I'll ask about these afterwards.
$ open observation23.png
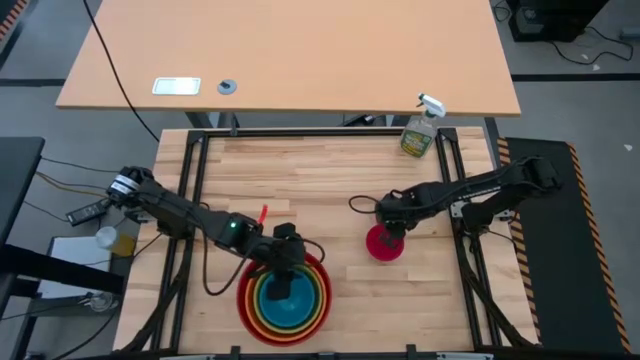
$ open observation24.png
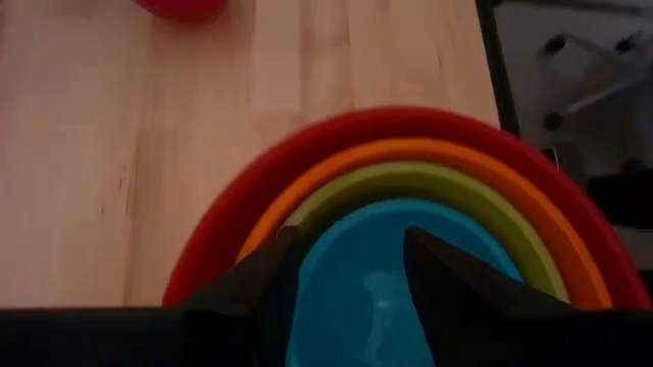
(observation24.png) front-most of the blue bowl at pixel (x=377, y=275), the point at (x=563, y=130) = The blue bowl at pixel (x=377, y=275)
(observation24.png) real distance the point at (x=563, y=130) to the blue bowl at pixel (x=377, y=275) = 1624 mm
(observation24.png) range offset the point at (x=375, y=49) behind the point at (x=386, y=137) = 132 mm
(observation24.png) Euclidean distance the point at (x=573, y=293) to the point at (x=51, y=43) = 437 mm
